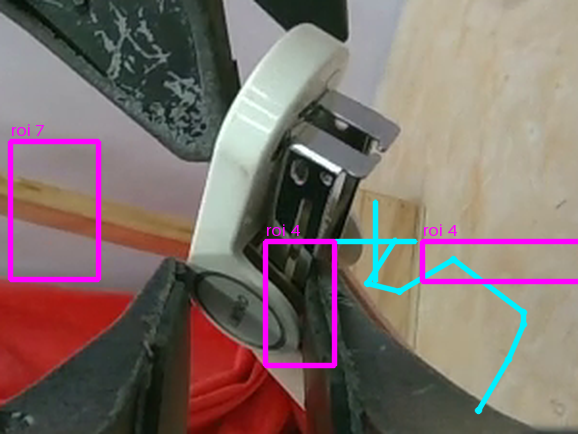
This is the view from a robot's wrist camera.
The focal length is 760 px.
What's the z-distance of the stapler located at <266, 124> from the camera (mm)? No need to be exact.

119 millimeters

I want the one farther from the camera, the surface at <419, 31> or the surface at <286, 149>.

the surface at <419, 31>

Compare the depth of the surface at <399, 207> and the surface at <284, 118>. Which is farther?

the surface at <399, 207>

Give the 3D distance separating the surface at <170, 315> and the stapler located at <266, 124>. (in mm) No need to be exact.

33 millimeters

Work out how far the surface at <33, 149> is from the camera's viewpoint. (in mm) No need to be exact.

641 millimeters

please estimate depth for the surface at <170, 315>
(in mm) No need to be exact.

112 millimeters

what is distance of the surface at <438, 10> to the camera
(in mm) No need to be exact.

572 millimeters

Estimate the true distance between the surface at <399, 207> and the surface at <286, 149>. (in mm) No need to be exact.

380 millimeters

